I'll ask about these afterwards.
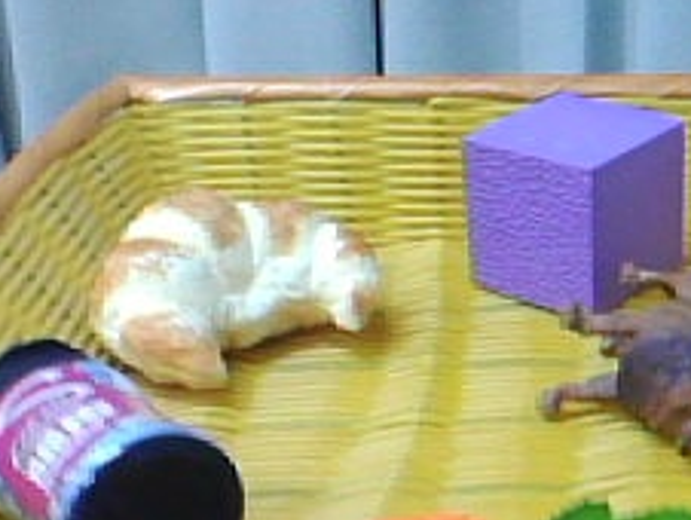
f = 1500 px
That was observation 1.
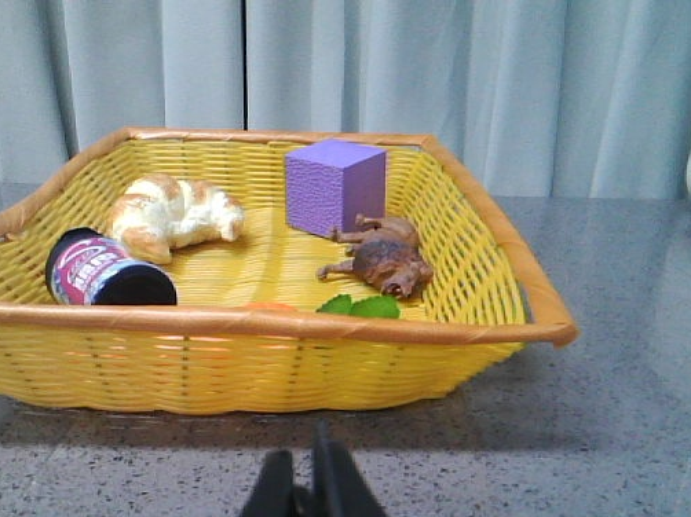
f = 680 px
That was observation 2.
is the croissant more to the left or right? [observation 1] Left.
